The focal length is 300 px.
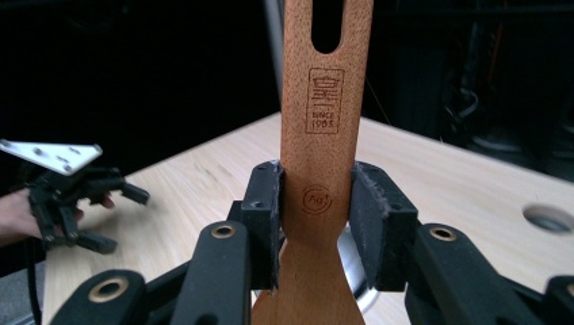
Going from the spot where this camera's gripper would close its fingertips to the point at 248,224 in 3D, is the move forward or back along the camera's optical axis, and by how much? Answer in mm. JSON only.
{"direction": "back", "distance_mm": 40}

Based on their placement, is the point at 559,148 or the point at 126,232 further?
the point at 559,148

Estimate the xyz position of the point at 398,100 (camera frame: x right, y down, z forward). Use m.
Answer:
(0.542, -0.296, 1.419)

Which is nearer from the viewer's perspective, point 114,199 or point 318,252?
point 318,252

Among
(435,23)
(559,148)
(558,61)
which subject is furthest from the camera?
(559,148)

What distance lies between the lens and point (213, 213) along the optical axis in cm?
43.7

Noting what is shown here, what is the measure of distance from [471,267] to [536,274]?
31.5 cm

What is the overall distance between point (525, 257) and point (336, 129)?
323 millimetres

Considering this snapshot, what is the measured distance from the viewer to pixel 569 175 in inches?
50.60

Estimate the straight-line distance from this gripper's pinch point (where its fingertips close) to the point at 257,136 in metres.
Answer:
0.521

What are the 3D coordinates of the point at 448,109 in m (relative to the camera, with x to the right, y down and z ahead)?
(0.828, -0.271, 1.494)

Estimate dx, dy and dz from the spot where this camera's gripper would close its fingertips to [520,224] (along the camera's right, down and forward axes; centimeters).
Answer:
(25.6, 6.4, 21.8)

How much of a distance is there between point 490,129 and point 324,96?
74.49 inches

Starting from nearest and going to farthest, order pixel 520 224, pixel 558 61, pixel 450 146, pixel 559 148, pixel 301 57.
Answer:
pixel 301 57
pixel 520 224
pixel 450 146
pixel 558 61
pixel 559 148

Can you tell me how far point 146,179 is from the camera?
553 millimetres

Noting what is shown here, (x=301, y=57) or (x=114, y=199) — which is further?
(x=114, y=199)

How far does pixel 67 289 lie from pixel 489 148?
1.842 meters

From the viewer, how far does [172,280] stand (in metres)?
0.065

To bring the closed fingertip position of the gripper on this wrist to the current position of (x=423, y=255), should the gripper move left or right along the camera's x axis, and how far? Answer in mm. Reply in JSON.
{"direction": "right", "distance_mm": 21}

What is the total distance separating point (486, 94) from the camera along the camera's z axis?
5.146ft

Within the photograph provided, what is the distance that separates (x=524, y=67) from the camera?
1342 mm

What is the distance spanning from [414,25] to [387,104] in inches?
16.26

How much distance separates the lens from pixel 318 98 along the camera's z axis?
90 millimetres

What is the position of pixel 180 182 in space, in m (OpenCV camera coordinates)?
(-0.188, 0.035, 0.523)

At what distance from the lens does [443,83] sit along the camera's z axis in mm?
1246

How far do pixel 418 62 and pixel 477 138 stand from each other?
2.233ft

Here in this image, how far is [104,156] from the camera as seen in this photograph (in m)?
1.019
